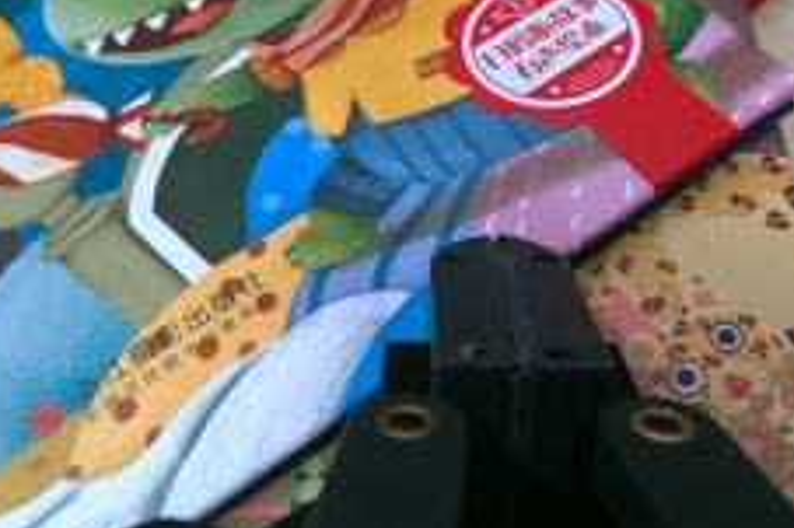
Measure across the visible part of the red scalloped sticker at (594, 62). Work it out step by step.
True size ≈ 4.9 cm
Opposite edges: (465, 4), (733, 126)
Apparent size = √((733 - 465)² + (126 - 4)²) = 294 px
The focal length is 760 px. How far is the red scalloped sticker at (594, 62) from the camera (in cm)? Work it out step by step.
Distance = focal length × true size / apparent size = 760 × 4.9 / 294 = 12.7 cm
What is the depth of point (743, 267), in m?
0.12
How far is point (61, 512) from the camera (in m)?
0.09
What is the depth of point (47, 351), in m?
0.10
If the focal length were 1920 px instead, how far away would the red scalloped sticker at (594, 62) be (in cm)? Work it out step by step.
Distance = focal length × true size / apparent size = 1920 × 4.9 / 294 = 32.0 cm
